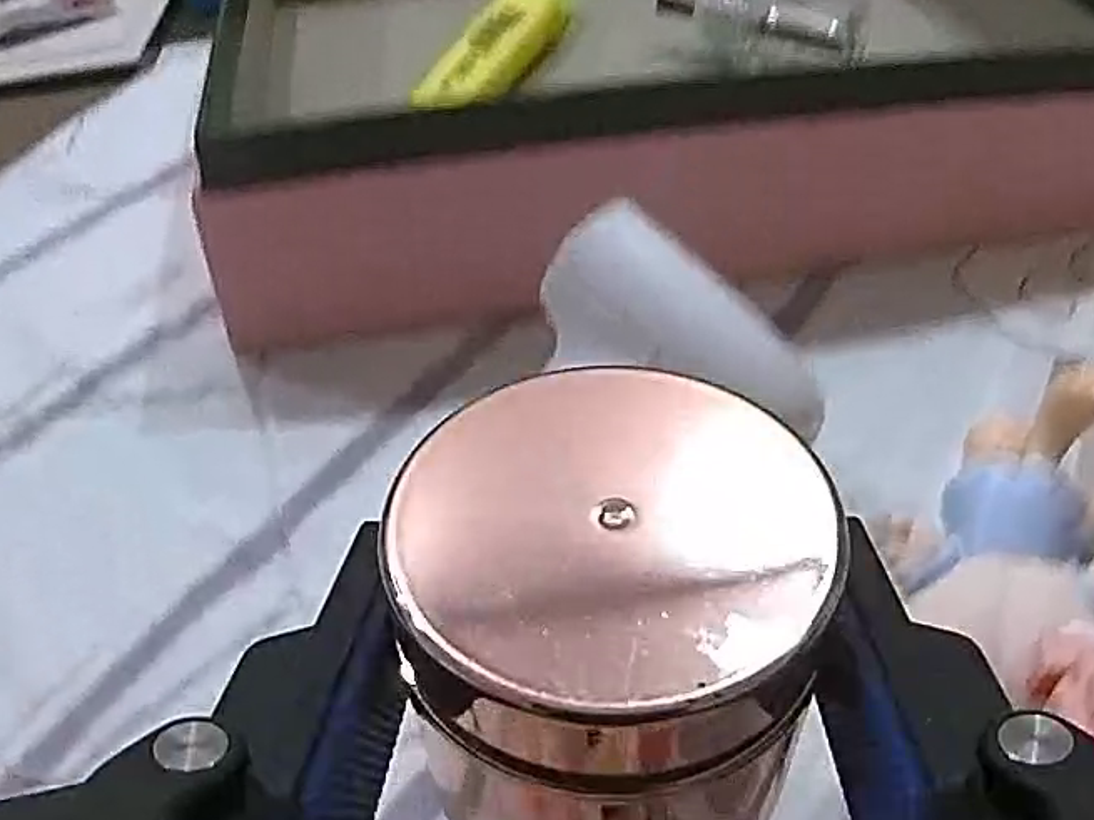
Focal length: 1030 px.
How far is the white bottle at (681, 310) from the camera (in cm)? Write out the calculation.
Real span: about 4.6 cm
Opposite edges: (545, 271), (789, 341)
Span in pixels = sqrt((789 - 545)^2 + (341 - 271)^2) = 254 px
Depth = focal length * real span / span in pixels = 1030 * 4.6 / 254 = 18.7 cm
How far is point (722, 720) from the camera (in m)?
0.09
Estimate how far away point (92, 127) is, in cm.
32.2
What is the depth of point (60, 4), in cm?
108.1
